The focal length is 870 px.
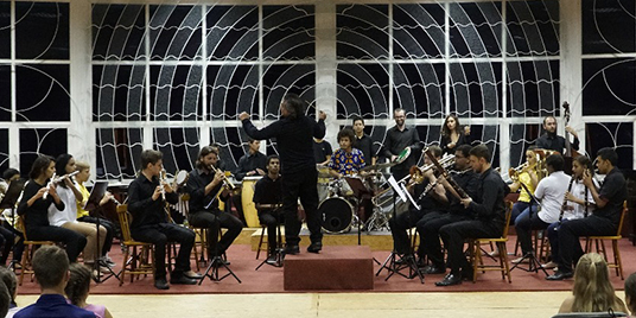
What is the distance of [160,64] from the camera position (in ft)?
43.1

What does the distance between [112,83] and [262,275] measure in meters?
5.77

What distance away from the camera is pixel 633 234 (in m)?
11.0

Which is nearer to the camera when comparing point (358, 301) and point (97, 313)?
point (97, 313)

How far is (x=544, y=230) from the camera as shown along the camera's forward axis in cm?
900

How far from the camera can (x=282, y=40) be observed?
13.3 m

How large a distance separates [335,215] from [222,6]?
4.81m

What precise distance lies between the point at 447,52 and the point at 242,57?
3.10 m

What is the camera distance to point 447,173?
790 centimetres

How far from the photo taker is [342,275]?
763 centimetres

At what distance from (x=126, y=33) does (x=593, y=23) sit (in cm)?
695

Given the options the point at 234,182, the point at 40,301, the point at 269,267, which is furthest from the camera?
the point at 234,182

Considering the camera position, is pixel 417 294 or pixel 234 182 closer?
pixel 417 294

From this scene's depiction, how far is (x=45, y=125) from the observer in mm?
12886

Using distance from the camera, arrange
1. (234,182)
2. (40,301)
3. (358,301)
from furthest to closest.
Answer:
(234,182), (358,301), (40,301)

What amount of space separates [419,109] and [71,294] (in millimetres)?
9562

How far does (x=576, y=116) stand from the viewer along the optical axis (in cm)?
1284

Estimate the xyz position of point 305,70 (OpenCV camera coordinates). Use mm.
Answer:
(-189, -1343, 13291)

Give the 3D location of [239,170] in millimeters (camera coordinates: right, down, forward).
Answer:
(-1102, 158, 12181)

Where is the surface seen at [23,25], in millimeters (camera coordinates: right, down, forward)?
(-4330, -1959, 12888)

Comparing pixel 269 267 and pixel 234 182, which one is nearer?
pixel 269 267

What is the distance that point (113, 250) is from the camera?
1118cm

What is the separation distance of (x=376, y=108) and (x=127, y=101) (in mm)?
3753
